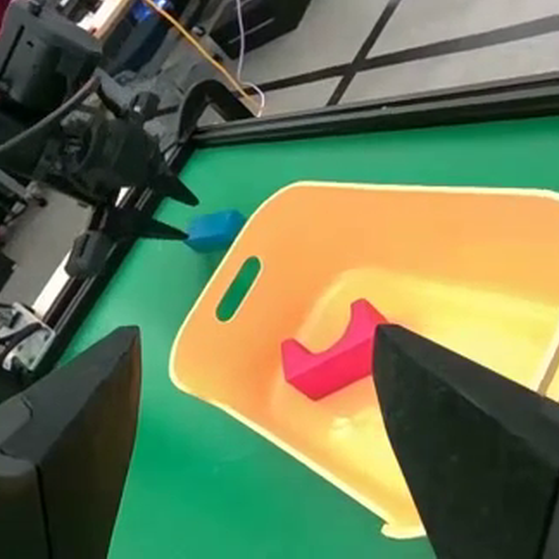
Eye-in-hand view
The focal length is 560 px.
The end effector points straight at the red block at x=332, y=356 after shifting 2 inches to the right and 4 inches down.
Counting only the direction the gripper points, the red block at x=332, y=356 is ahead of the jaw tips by 7 inches.
